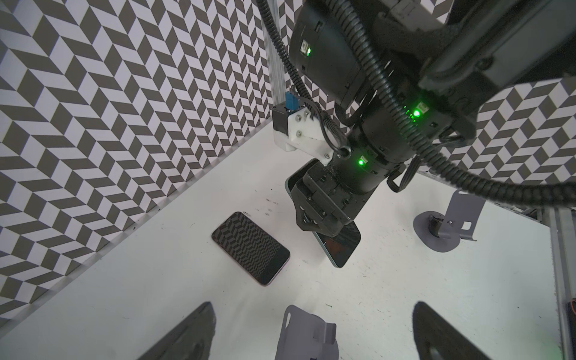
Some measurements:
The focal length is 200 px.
Depth of the grey stand located at (430, 229) from the viewer? Round it. Reply in plain English. About 39 centimeters from the camera.
How long does the phone located at (253, 248) measure from end to end? Round it. Reply in plain English. It comes to about 15 centimeters.
Camera-to-phone located at (253, 248) range? Round it. Reply in plain English. Looks like 37 centimeters.
